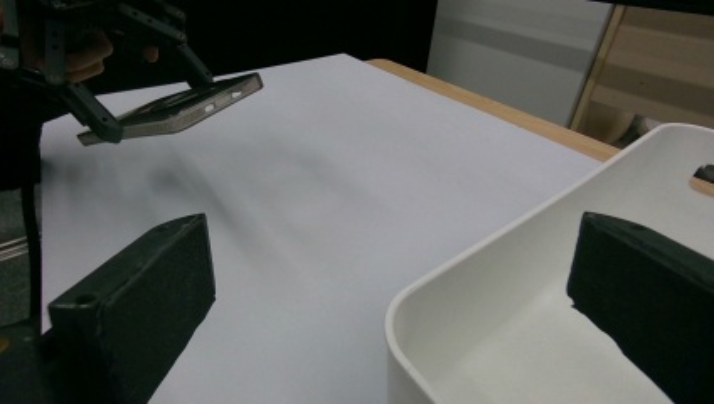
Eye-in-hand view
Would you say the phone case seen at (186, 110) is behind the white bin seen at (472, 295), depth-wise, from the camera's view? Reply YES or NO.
YES

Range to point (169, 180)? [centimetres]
It's 35.8 centimetres away.

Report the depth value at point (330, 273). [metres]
Around 0.264 metres.

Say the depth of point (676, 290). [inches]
2.6 inches.

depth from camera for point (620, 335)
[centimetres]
Estimated at 7.7 centimetres.

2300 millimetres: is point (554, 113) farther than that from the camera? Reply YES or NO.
NO

